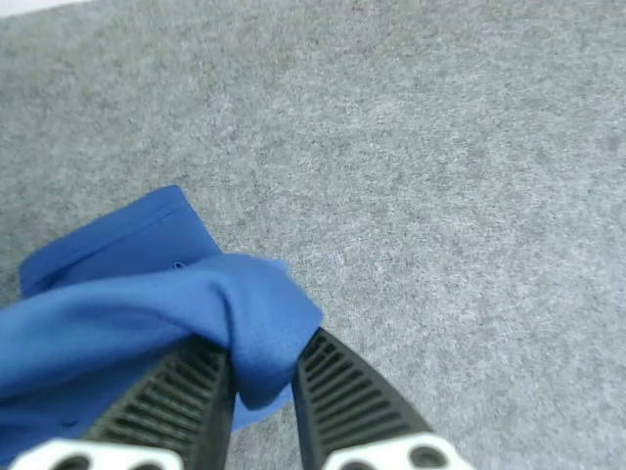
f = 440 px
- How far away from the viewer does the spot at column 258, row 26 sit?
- 13 inches
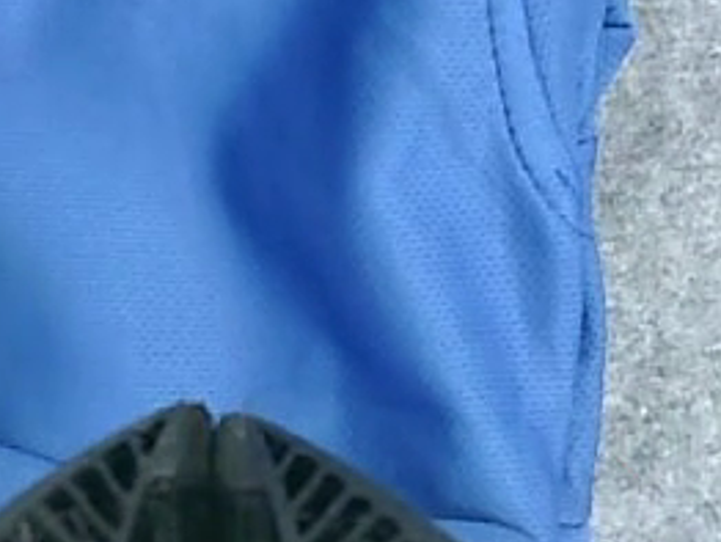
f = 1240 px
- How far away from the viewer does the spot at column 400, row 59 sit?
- 7 inches
